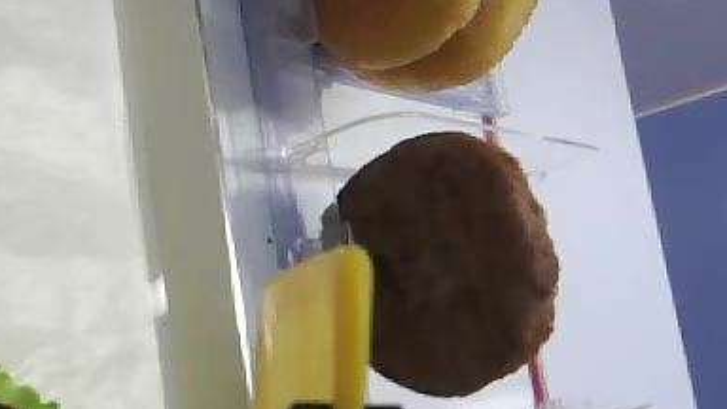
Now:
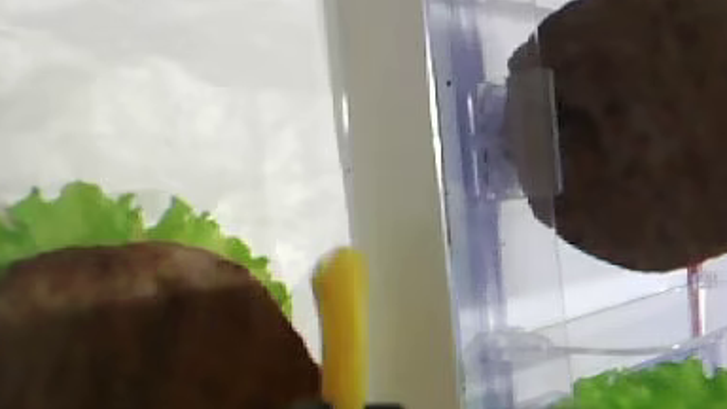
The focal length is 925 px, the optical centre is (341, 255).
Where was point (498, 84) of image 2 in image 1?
[314, 238]
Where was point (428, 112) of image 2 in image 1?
[228, 267]
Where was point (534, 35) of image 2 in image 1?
[337, 194]
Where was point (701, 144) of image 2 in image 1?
[474, 281]
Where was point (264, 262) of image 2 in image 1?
[55, 406]
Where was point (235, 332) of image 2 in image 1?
out of view
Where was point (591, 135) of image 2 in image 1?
[390, 278]
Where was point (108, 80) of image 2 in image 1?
out of view
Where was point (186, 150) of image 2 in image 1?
out of view
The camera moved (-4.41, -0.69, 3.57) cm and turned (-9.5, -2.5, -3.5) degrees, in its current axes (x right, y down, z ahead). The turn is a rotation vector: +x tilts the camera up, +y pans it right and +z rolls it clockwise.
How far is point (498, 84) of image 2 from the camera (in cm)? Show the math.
In image 1: (314, 238)
Lens distortion: small
Without the rotation = (314, 238) rotated by (9.5, 2.5, 3.5) degrees = (360, 82)
Disparity in x = 360 - 498 = -138 px
Pixels from centre = 360 - 341 = 19 px
Depth = (focal length × move right - pixels from centre × move ahead) / disparity = (925 × (-4.41) - 19 × 3.57) / (-138) = (-4079.25 - 67.83) / (-138) = -4147.08 / (-138) = 30.1 cm
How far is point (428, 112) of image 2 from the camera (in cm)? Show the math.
In image 1: (228, 267)
Lens distortion: small
Without the rotation = (228, 267) rotated by (9.5, 2.5, 3.5) degrees = (272, 107)
Disparity in x = 272 - 428 = -156 px
Pixels from centre = 272 - 341 = -69 px
Depth = (focal length × move right - pixels from centre × move ahead) / disparity = (925 × (-4.41) - (-69) × 3.57) / (-156) = (-4079.25 - (-246.33)) / (-156) = -3832.92 / (-156) = 24.6 cm
